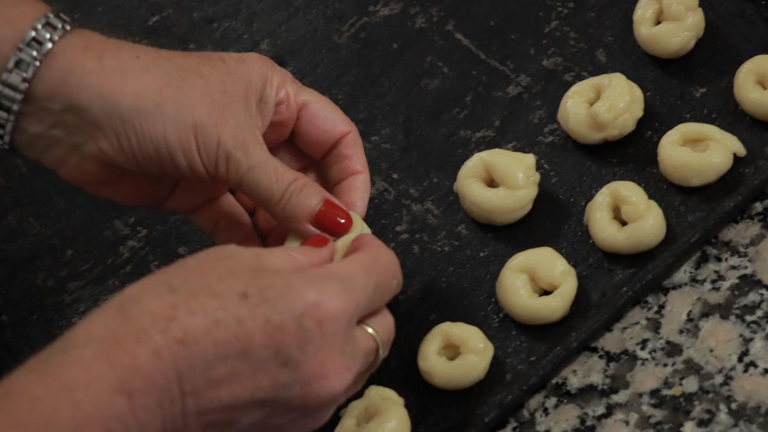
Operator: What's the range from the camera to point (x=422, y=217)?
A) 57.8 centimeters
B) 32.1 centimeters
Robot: A
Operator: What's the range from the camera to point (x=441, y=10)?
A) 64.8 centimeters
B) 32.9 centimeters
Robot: A
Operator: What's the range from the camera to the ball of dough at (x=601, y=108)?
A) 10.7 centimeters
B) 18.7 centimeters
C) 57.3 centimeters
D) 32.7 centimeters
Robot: C
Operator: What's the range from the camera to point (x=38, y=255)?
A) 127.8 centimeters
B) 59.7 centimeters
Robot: B
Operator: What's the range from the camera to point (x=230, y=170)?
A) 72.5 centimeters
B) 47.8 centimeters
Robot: B
